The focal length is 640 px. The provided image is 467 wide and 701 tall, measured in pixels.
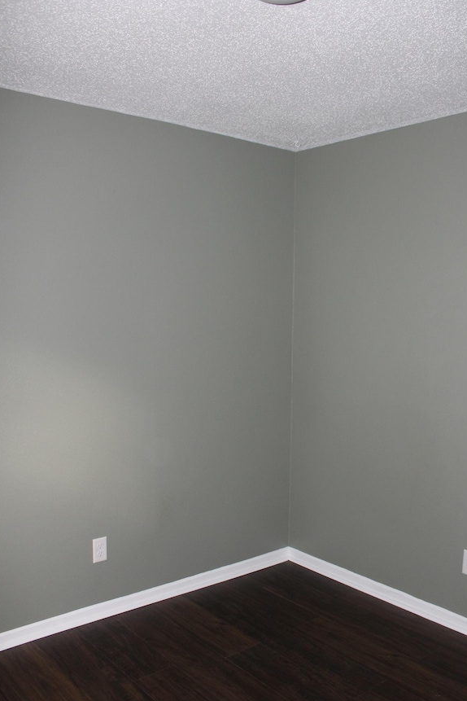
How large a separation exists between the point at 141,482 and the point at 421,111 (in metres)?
2.24

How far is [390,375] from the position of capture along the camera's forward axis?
3.33m

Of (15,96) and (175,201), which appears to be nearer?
(15,96)

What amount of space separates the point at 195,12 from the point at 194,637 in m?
2.55

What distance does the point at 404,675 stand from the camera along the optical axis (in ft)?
8.72

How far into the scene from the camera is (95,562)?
10.2 feet

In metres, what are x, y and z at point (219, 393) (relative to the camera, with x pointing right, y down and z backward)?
(-0.08, 0.24, -3.54)

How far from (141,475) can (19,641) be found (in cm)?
90

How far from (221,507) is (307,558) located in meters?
0.65

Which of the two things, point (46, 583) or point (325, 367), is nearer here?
point (46, 583)

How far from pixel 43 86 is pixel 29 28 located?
2.01 ft

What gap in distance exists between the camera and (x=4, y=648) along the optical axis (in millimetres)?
2834

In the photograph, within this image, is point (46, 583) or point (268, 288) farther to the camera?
point (268, 288)

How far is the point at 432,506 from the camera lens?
314 centimetres

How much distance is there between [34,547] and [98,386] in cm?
78

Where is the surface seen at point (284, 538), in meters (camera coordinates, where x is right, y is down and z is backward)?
(0.31, 1.14, -3.91)

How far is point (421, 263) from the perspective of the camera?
3.16m

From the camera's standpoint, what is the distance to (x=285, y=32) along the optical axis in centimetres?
213

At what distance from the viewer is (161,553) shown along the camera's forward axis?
335 cm

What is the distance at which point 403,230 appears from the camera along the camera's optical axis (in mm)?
3236

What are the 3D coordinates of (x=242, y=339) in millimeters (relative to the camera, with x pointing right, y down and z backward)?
(48, -60, -3622)
